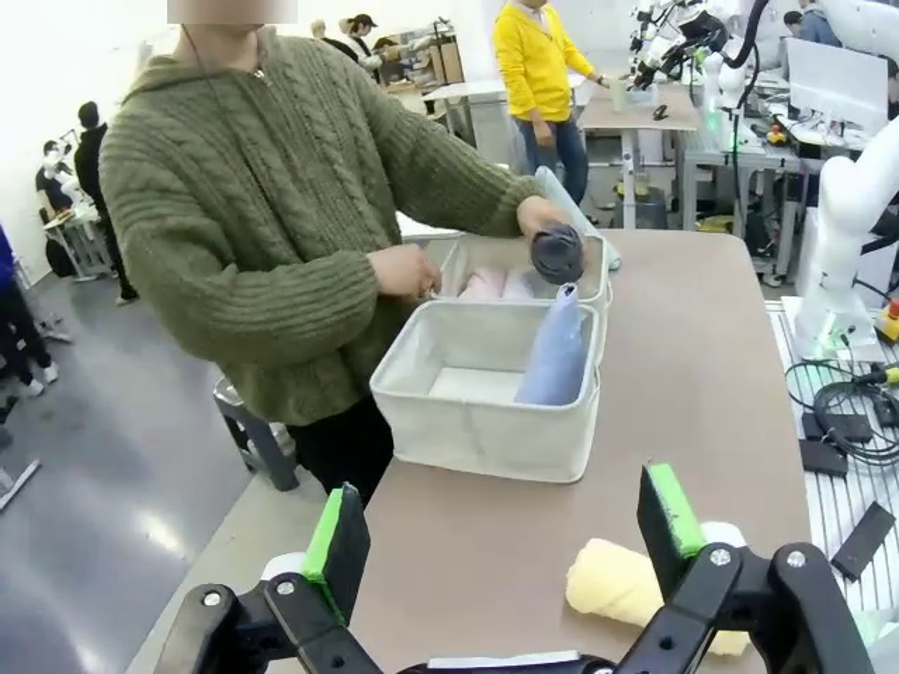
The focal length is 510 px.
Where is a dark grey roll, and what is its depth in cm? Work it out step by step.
Location: (555, 254)
Edge pixels: (530, 254), (583, 254)
Span in the image = 583 − 530 = 53 px
Actual span ≈ 9.1 cm
Distance from the camera = focal length × actual span / span in the image = 510 × 9.1 / 53 = 87.6 cm
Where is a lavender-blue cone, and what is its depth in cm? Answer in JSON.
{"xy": [552, 351], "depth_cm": 66.3}
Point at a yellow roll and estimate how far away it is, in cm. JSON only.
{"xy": [632, 587], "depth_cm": 44.5}
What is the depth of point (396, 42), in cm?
409.9
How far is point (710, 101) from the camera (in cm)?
215.7
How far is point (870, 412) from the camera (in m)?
0.750
